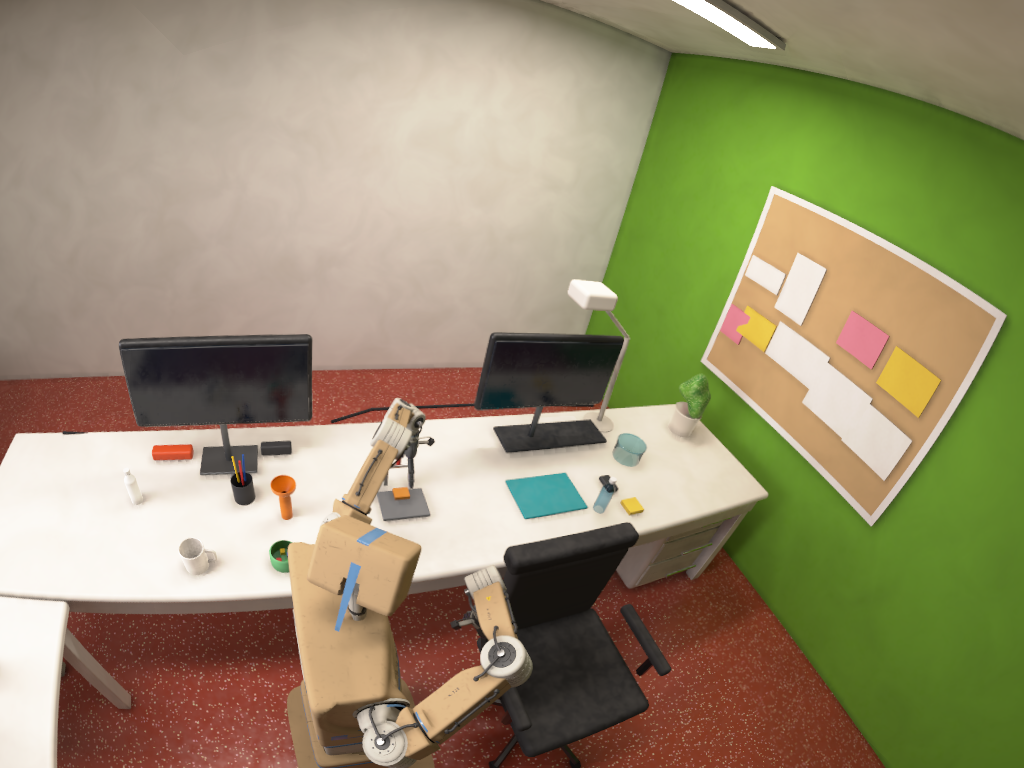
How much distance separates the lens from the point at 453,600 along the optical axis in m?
2.278

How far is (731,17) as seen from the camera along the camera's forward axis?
5.466 ft

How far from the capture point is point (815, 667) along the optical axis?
86.29 inches

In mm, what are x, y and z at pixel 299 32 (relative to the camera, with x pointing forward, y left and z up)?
(2211, 1289, 2133)

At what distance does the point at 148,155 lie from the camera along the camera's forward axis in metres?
2.232

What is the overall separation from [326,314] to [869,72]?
378.7 cm

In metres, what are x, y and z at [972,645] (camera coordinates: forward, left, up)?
(1.341, -2.233, -1.268)

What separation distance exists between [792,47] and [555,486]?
101.73 inches

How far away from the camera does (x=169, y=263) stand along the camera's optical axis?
2.687 meters

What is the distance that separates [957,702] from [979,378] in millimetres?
1650

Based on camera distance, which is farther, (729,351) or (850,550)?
(729,351)

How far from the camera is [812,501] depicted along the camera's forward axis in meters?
2.367

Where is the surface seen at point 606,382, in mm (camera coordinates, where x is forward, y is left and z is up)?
(2220, -437, 7)

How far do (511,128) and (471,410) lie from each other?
210.8 centimetres

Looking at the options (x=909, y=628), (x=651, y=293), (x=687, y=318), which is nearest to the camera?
(x=909, y=628)

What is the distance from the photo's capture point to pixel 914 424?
1.788 m

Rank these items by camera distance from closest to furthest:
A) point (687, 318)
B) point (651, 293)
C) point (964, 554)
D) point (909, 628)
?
point (964, 554)
point (909, 628)
point (687, 318)
point (651, 293)

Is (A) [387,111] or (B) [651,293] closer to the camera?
(A) [387,111]

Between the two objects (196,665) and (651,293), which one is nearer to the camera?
(196,665)

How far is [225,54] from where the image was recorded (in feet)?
6.890

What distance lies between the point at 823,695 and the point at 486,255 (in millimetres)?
3827

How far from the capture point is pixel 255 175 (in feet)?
8.645

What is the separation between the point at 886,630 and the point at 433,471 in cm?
252.4
